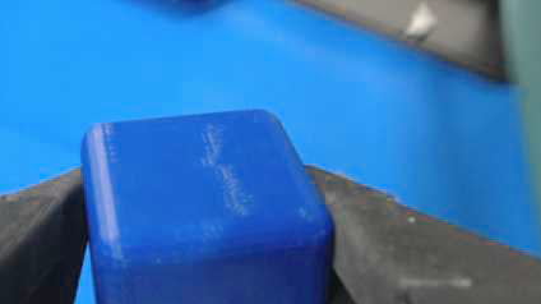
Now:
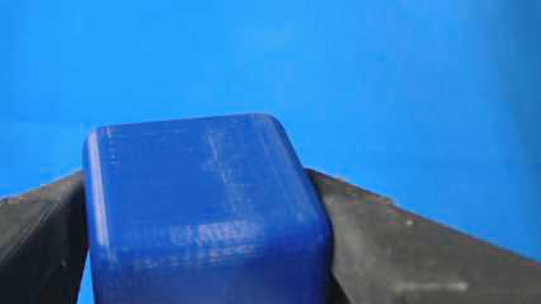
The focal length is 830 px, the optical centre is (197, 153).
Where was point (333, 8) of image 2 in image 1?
[280, 91]
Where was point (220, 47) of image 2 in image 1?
[166, 96]
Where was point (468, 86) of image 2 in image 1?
hidden
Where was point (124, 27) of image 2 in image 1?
[80, 49]
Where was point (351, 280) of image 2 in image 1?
on the gripper
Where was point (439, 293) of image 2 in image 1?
on the gripper
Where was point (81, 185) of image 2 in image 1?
on the gripper
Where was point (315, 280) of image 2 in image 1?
on the gripper
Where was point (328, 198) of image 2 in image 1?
on the gripper
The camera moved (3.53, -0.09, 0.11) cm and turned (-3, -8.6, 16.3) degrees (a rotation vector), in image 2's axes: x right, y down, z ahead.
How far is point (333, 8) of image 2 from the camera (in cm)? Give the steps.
Match in image 1: (280, 91)
Lens distortion: small
With the camera's turn undone = (280, 91) rotated by (3, 8.6, -16.3) degrees = (380, 6)
Shift in x = 380 - 333 = 47 px
Pixels from centre = 380 - 197 = 183 px
Depth = (focal length × move right - pixels from centre × move ahead) / shift = (830 × 3.53 - 183 × 0.11) / 47 = (2929.9 - 20.13) / 47 = 2909.77 / 47 = 61.9 cm
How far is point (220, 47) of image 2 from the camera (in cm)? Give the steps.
Match in image 1: (166, 96)
Lens distortion: small
With the camera's turn undone = (166, 96) rotated by (3, 8.6, -16.3) degrees = (268, 46)
Shift in x = 268 - 220 = 48 px
Pixels from centre = 268 - 197 = 71 px
Depth = (focal length × move right - pixels from centre × move ahead) / shift = (830 × 3.53 - 71 × 0.11) / 48 = (2929.9 - 7.81) / 48 = 2922.09 / 48 = 60.9 cm
